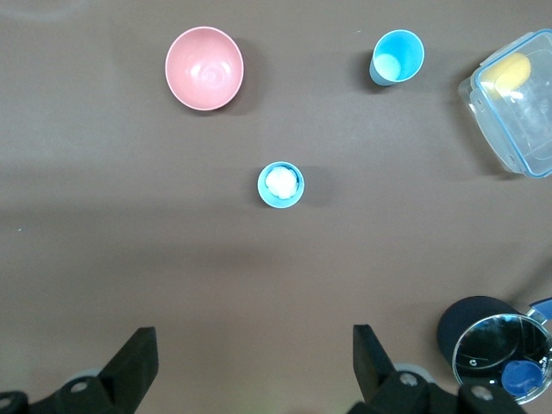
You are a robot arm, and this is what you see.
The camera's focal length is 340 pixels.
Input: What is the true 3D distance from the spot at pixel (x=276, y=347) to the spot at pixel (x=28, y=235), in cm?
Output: approx. 56 cm
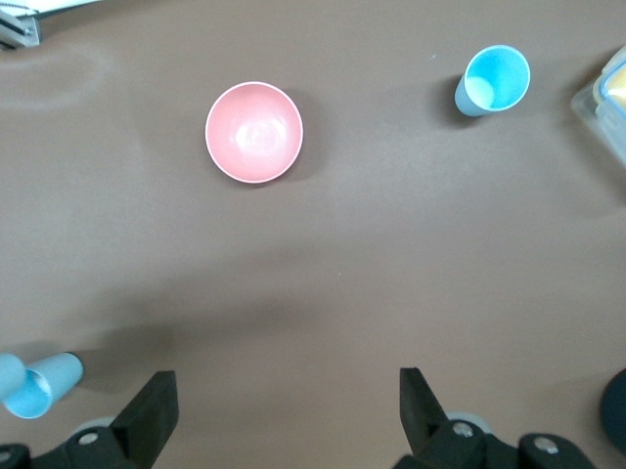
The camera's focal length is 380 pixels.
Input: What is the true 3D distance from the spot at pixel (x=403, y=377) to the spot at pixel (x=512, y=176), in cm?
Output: approx. 48 cm
